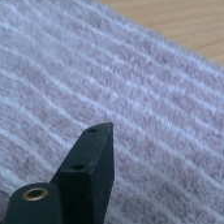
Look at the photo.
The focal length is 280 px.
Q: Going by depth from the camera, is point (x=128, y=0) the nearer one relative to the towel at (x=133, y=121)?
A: Nope.
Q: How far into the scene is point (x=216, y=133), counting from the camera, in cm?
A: 16.2 centimeters.
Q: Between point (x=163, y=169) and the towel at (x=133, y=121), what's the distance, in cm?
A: 3.6 centimeters.
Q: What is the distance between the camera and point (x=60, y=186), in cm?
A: 7.3 centimeters.
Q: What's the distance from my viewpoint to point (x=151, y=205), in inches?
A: 5.2 inches.
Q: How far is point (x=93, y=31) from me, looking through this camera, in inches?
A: 8.6 inches.
